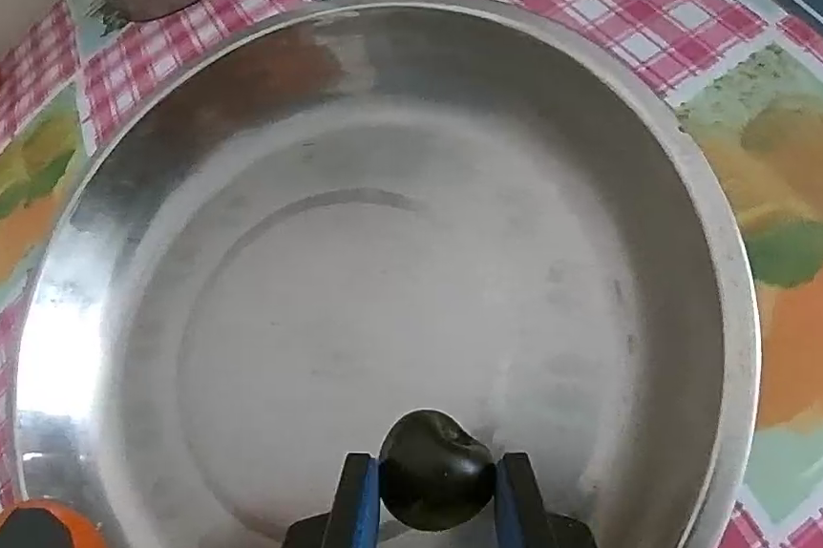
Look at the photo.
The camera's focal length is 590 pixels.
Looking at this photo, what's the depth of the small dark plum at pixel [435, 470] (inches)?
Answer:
It's roughly 4.7 in from the lens.
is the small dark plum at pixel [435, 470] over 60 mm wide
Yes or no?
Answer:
no
